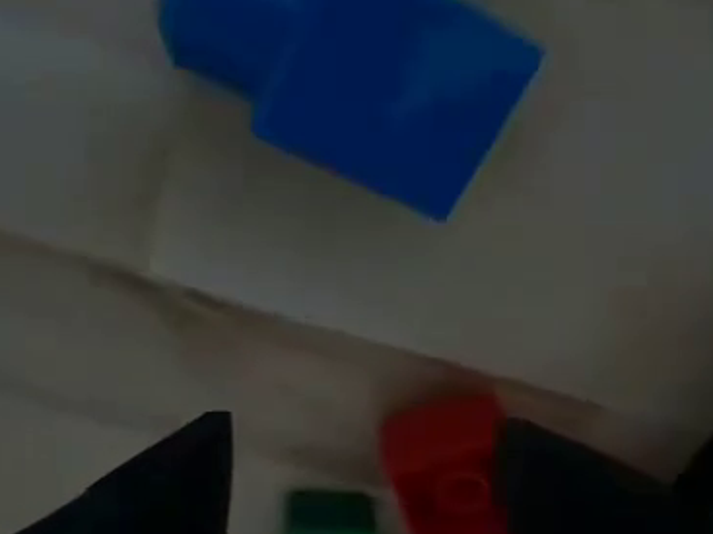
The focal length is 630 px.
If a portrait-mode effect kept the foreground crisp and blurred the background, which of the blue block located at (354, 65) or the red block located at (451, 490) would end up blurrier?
the red block

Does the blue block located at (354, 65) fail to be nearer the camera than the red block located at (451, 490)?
no

